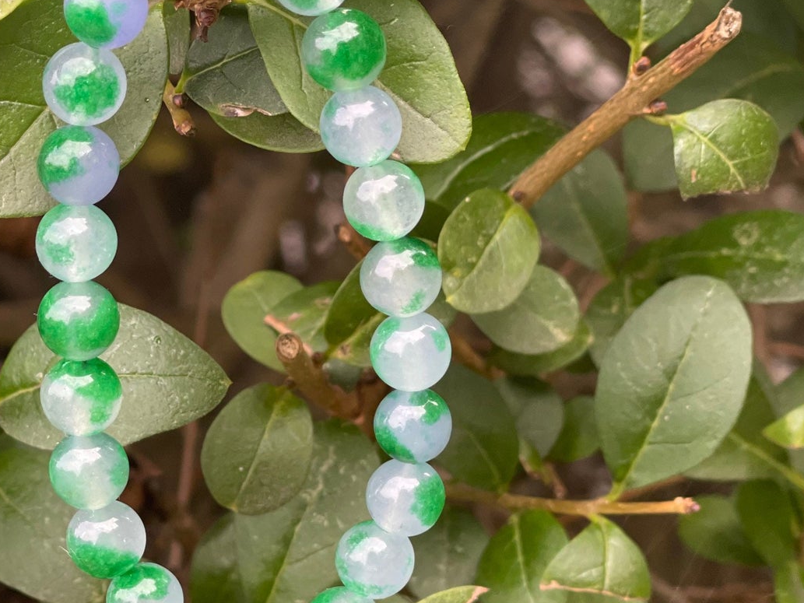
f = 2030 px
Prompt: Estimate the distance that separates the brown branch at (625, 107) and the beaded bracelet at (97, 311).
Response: 64 millimetres

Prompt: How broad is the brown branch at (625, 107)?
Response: 3 millimetres

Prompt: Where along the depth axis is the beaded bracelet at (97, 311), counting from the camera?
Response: 210 millimetres

